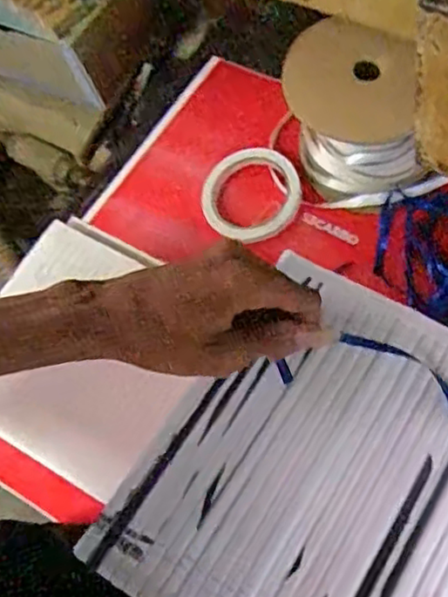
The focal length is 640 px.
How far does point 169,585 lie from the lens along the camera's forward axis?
0.364 m

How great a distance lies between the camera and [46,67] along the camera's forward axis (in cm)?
100.4

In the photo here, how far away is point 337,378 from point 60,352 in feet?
0.529

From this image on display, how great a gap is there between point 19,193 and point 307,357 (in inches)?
41.13

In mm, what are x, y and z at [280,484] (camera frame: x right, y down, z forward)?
(36, 113, 379)

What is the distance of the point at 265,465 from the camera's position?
385 millimetres

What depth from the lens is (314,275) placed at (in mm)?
417

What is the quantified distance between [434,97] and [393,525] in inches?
9.94

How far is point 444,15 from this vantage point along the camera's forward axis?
0.315 metres

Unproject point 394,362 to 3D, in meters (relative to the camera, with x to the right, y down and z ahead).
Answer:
(0.108, 0.041, 0.384)

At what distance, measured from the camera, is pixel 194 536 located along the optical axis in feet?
1.234

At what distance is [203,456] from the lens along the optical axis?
0.395 m

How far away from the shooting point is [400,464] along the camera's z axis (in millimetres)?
363

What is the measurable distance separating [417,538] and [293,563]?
0.239 ft

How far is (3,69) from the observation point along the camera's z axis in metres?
1.051

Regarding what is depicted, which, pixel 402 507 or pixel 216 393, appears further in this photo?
pixel 216 393

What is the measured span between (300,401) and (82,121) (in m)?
0.814

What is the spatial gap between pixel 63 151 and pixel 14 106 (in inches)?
3.76

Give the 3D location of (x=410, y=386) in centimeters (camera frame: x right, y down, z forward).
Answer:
(11.7, 5.5, 37.8)
